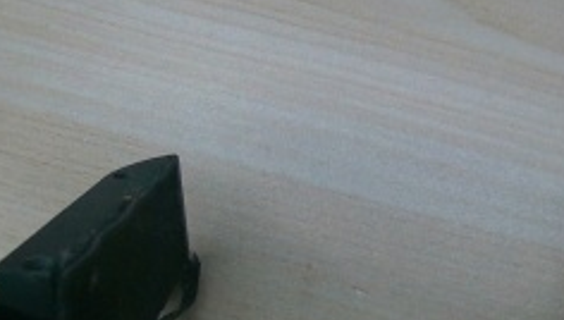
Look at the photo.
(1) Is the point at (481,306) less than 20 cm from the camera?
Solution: yes
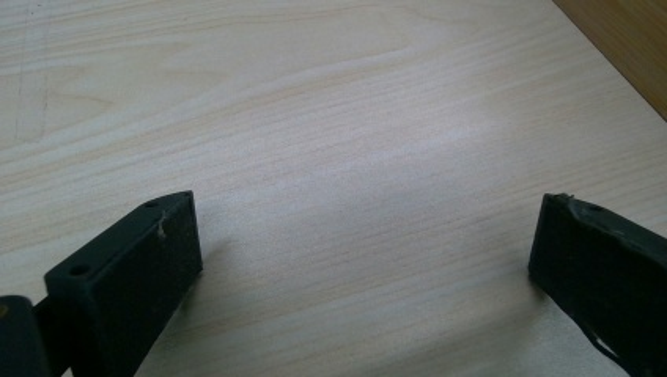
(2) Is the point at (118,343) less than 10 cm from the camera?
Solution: yes
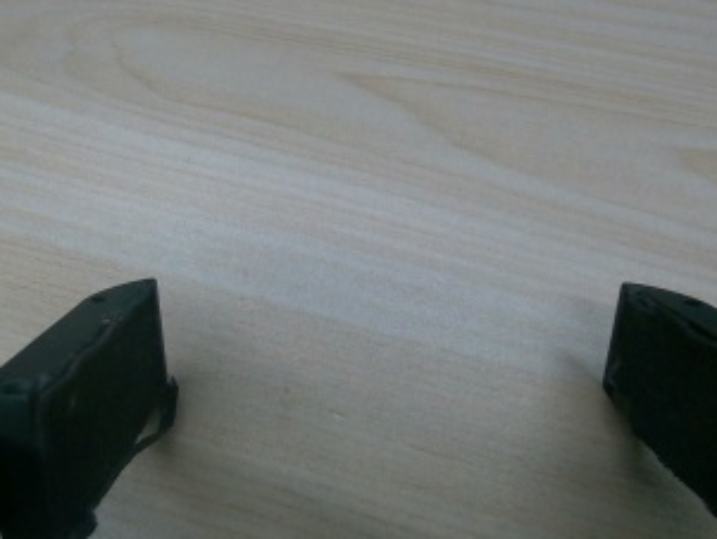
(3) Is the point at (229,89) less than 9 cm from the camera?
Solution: no
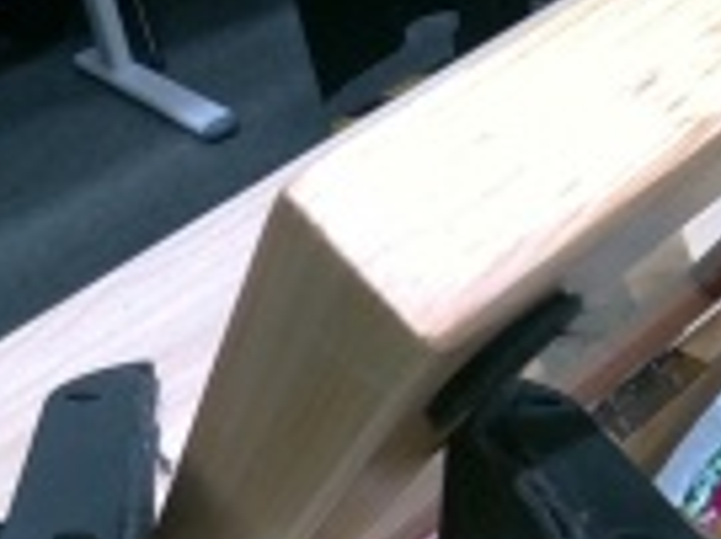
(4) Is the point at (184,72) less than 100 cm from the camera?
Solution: no
